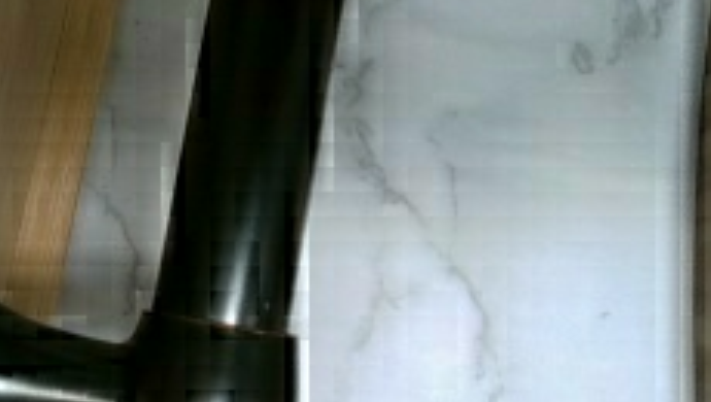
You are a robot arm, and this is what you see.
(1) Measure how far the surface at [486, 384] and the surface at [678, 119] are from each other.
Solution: The estimated distance from the surface at [678, 119] to the surface at [486, 384] is 3.1 in.
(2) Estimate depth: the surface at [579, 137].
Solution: Looking through the camera, the surface at [579, 137] is about 9.3 in away.
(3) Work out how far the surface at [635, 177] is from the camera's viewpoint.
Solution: The depth at the surface at [635, 177] is 9.3 in.
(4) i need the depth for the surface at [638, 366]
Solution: The camera is separated from the surface at [638, 366] by 9.2 in.
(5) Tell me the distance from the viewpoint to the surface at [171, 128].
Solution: The surface at [171, 128] lies at roughly 8.9 in from the camera.
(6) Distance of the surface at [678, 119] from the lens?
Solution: The image puts the surface at [678, 119] at a depth of 9.4 in.
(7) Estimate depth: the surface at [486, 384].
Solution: From the lens, the surface at [486, 384] is about 9.0 in away.
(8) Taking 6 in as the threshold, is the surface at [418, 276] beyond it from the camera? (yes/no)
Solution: Yes
